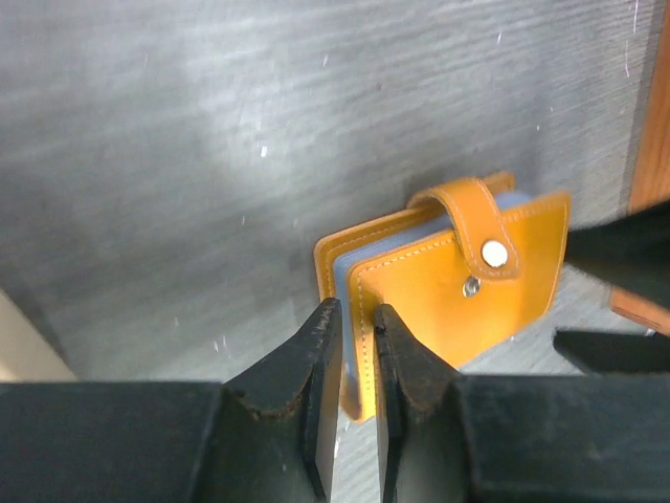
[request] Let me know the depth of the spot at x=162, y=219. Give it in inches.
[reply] 4.9 in
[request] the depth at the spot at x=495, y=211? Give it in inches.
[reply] 6.3 in
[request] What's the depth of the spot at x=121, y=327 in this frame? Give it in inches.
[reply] 5.1 in
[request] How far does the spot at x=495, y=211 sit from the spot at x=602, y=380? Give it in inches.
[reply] 5.3 in
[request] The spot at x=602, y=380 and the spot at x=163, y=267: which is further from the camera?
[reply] The spot at x=163, y=267
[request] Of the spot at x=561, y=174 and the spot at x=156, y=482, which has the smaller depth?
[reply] The spot at x=156, y=482
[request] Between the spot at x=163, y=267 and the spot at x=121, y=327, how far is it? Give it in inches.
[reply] 0.8 in
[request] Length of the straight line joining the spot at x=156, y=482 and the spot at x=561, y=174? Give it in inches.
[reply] 9.5 in
